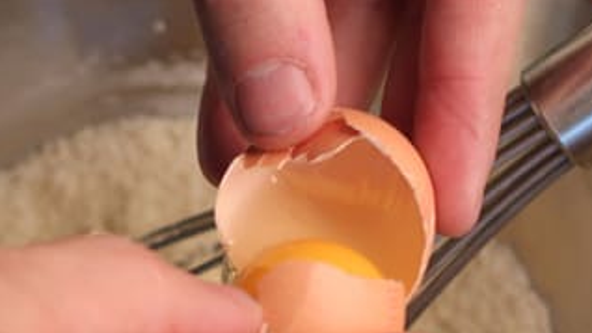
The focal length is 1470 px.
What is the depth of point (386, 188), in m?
0.337
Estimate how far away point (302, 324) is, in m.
0.293
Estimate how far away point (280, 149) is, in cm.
32.8
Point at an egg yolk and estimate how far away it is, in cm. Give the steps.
Position in the image: (306, 253)
Opposite edges: (237, 276), (373, 263)
Span in the image = sqrt((373 - 237)^2 + (276 - 263)^2) = 137 px
Real span ≈ 2.9 cm
Distance from the camera = focal length * real span / span in the image = 1470 * 2.9 / 137 = 31.1 cm
